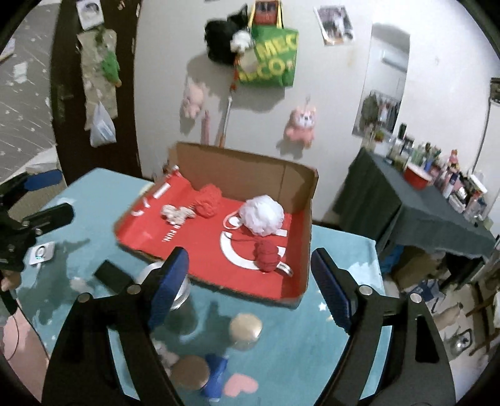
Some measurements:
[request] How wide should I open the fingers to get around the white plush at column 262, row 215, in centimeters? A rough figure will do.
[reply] 9 cm
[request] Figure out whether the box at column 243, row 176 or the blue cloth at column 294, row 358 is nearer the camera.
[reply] the blue cloth
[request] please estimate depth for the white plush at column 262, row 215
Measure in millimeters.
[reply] 390 mm
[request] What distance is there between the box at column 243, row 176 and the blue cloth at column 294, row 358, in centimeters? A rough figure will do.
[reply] 40 cm
